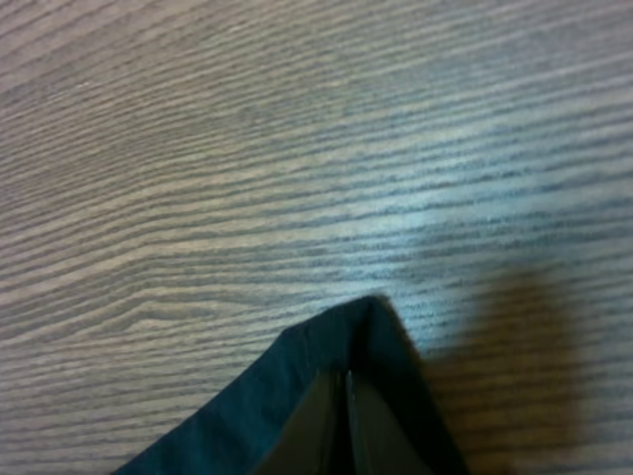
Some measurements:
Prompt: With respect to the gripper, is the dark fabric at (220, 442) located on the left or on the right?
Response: Left

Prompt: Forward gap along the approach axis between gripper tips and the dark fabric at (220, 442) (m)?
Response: 0.015 metres

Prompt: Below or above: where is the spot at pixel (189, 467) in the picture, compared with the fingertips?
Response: Below

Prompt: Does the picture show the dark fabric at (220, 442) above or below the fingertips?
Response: Below

